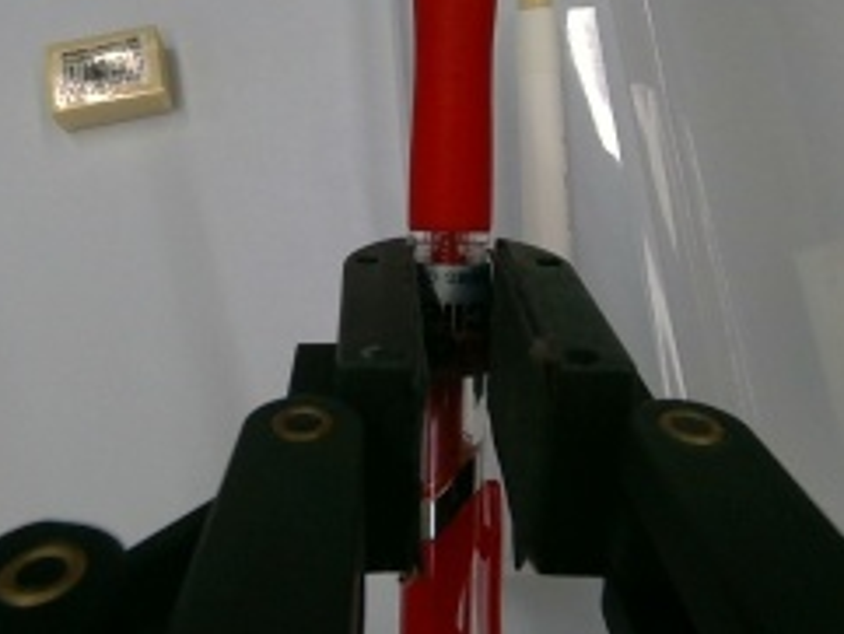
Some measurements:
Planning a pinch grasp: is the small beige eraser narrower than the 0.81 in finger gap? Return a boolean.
false

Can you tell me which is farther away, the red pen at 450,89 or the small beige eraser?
the small beige eraser

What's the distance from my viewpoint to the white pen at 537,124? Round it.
9 in

